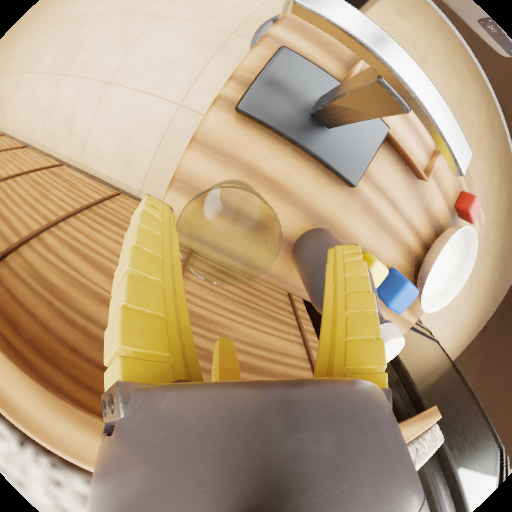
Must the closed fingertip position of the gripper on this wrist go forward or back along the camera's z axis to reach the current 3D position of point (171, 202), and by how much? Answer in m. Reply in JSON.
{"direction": "forward", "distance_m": 0.083}

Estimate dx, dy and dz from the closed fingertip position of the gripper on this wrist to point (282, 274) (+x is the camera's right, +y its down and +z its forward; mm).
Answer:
(45, 11, 140)

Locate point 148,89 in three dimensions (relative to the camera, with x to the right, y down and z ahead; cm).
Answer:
(-54.8, -84.9, 67.7)

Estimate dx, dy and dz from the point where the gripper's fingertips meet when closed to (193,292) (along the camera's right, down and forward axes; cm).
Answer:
(-18.7, 10.0, 47.2)

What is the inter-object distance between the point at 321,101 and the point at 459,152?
12.4 cm

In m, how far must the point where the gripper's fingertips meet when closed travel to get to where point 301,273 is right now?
0.097

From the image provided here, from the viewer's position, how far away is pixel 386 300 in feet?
0.863

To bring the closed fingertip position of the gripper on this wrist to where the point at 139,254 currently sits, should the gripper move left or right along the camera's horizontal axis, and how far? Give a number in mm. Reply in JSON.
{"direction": "left", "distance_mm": 30}

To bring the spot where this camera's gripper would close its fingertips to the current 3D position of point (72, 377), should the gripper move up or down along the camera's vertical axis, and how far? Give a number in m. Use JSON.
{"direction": "down", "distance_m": 0.202}

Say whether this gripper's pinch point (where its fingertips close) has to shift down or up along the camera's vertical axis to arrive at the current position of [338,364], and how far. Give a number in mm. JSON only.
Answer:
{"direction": "down", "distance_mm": 22}

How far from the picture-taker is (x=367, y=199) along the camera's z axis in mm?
232

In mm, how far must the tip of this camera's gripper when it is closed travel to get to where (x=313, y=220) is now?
146

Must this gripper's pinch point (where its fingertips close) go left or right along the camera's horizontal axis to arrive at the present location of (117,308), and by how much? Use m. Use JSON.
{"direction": "left", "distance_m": 0.029}

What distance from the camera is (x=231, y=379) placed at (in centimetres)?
10.1

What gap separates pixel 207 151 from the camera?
0.195 m

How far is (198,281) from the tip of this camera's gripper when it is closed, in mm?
568

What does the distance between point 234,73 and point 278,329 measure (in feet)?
2.302

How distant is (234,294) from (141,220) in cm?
66.4

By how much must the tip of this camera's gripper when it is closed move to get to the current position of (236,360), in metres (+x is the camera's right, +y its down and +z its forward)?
(-0.004, 0.056, -0.011)

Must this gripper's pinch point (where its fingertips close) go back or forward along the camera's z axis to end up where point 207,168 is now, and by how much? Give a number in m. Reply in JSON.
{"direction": "forward", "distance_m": 0.069}
